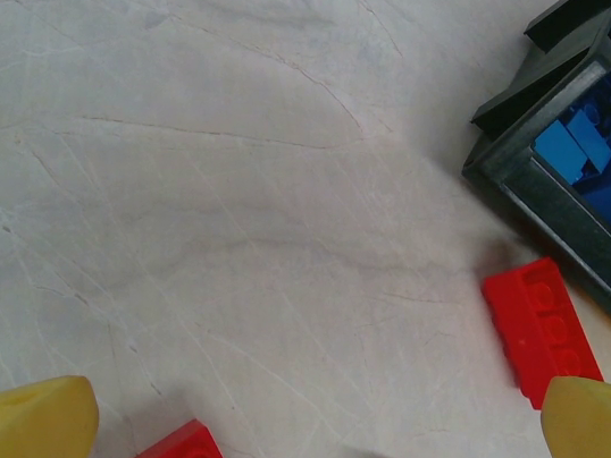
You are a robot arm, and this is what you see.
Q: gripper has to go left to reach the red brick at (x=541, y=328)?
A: No
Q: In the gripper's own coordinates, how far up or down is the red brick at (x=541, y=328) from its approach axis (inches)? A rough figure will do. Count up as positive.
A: -2
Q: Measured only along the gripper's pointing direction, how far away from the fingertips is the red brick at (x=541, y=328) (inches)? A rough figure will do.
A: 4
